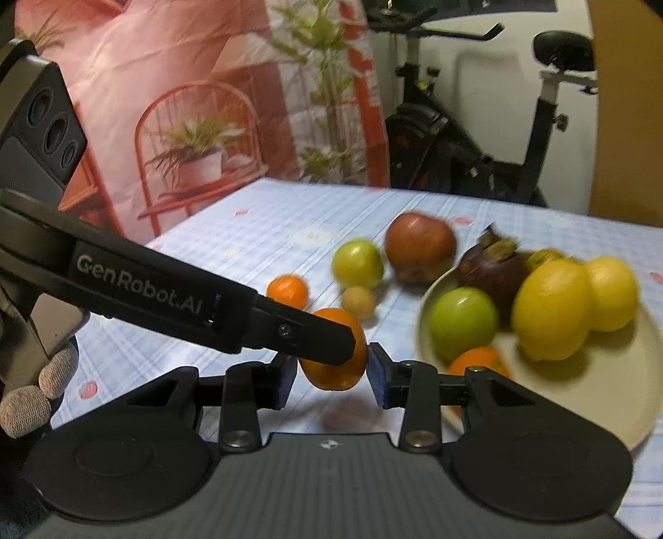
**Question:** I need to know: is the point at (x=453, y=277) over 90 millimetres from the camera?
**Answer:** yes

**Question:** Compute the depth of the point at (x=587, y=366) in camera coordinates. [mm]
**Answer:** Depth: 151 millimetres.

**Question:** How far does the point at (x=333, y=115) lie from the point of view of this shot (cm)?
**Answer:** Roughly 104.7 centimetres from the viewpoint.

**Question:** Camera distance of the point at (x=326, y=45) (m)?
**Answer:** Close to 0.904 metres.

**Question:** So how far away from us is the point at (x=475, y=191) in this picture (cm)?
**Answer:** That's 104.8 centimetres.

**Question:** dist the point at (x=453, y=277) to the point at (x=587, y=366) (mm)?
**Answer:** Estimated: 128 millimetres.

